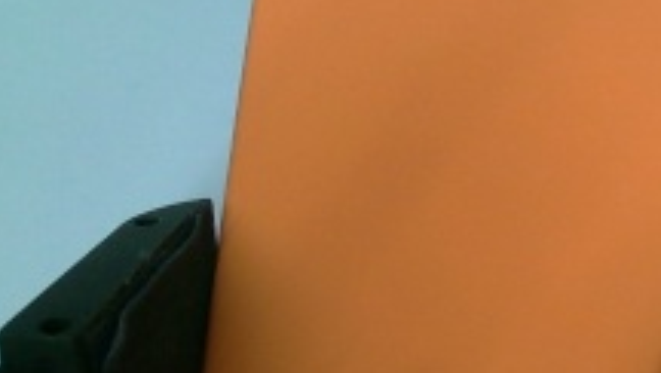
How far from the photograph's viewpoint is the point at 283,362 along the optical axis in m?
0.08

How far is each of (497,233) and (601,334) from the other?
0.02 metres

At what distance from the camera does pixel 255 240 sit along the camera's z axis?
8.8cm

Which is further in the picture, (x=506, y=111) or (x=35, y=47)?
(x=35, y=47)

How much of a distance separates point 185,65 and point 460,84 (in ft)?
0.60

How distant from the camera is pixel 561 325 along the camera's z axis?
78 millimetres

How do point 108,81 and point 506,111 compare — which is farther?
point 108,81

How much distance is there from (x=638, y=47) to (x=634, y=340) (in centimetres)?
4.3

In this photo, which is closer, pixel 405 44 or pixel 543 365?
pixel 543 365

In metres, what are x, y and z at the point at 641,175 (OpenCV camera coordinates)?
(0.042, -0.002, 0.085)

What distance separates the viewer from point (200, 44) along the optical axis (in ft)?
0.86

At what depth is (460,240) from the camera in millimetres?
84

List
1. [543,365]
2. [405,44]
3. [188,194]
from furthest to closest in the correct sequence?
[188,194] → [405,44] → [543,365]

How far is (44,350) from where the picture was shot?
6.7 cm

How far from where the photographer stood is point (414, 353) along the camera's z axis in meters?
0.08

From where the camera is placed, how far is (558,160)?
0.285 feet

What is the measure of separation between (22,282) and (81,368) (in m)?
0.18

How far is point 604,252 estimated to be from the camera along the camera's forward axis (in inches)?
3.20

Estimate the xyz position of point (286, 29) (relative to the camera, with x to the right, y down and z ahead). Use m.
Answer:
(-0.006, -0.023, 0.101)

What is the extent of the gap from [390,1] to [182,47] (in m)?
0.18

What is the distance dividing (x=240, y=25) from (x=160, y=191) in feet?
0.24

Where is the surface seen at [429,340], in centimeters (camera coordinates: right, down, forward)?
(1.2, 1.9, 7.9)

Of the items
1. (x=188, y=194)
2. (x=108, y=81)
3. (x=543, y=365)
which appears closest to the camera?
(x=543, y=365)
